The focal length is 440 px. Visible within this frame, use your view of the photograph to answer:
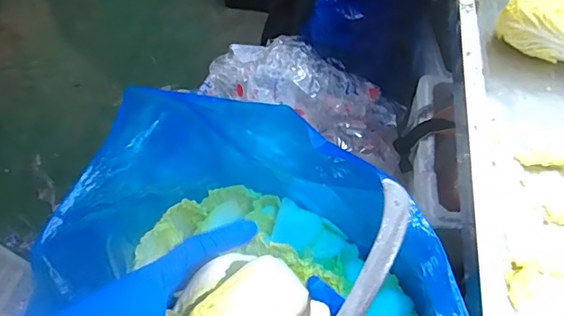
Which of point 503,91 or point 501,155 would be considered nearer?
point 501,155

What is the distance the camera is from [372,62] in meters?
1.119

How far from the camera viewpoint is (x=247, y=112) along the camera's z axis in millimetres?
398

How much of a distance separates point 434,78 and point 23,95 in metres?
1.493

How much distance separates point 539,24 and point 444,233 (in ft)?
1.271

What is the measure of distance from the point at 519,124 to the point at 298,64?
1.664 feet

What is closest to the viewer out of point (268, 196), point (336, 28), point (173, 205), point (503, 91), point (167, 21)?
point (503, 91)

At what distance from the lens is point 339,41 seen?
3.373 feet

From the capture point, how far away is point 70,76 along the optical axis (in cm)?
177.7

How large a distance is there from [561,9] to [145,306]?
489 mm

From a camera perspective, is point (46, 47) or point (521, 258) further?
point (46, 47)

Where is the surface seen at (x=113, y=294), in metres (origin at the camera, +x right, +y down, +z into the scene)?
(-0.115, 0.094, 0.306)

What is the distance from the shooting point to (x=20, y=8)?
79.16 inches

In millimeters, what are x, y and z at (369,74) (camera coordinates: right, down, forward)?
(222, -212, 1128)

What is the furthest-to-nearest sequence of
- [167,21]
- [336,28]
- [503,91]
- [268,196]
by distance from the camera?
[167,21] → [336,28] → [268,196] → [503,91]

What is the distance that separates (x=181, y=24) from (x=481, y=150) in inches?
68.56

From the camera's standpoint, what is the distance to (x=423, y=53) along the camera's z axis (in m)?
1.119

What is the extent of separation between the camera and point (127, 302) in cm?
30.4

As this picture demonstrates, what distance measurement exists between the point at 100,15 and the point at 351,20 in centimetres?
145.7

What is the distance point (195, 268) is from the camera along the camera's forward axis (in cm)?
33.9

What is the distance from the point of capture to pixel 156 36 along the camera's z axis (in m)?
1.933

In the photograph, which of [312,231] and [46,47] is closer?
[312,231]

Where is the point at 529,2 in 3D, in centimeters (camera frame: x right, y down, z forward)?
(26.7, -16.8, 47.5)
